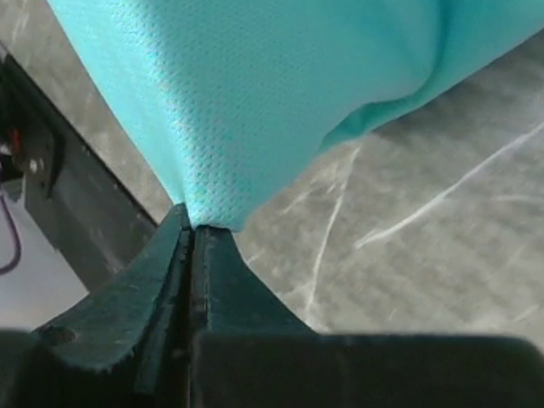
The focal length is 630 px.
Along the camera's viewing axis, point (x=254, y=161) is 13.2 centimetres out.
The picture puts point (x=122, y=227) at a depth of 45.7 centimetres.
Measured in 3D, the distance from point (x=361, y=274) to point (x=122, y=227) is 21.4 centimetres.
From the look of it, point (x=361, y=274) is 30.6 centimetres from the camera.
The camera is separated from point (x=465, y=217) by 25.7 centimetres.
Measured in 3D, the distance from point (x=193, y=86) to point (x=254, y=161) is 2.1 centimetres.
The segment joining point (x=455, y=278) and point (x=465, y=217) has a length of 2.8 centimetres.
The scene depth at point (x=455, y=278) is 26.9 centimetres.
